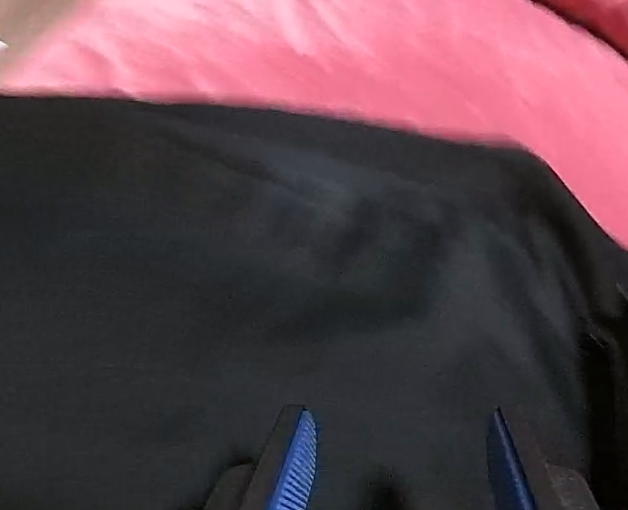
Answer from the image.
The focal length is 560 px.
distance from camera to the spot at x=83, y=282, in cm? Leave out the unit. 17.1
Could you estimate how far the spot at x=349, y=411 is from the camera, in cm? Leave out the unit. 17.0
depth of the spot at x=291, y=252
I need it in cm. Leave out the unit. 19.9
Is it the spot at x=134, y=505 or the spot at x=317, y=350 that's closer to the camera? spot at x=134, y=505
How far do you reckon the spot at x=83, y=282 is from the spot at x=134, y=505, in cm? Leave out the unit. 7.2
